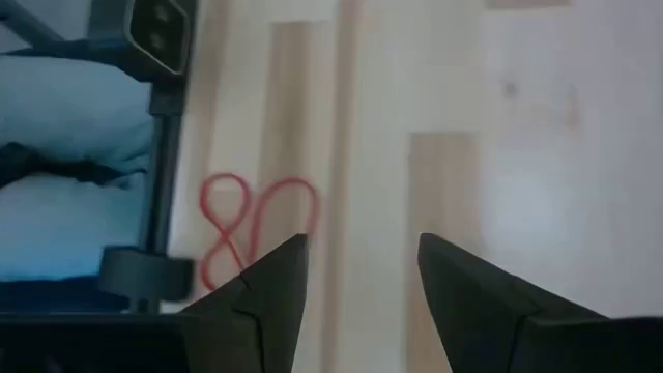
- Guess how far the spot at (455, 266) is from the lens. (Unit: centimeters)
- 8 centimeters
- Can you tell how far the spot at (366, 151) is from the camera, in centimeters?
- 19 centimeters
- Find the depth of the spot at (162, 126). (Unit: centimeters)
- 21 centimeters
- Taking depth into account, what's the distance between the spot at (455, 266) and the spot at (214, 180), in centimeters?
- 16 centimeters
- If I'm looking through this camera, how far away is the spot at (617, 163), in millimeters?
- 172 millimeters
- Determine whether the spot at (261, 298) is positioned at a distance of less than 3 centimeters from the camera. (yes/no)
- no
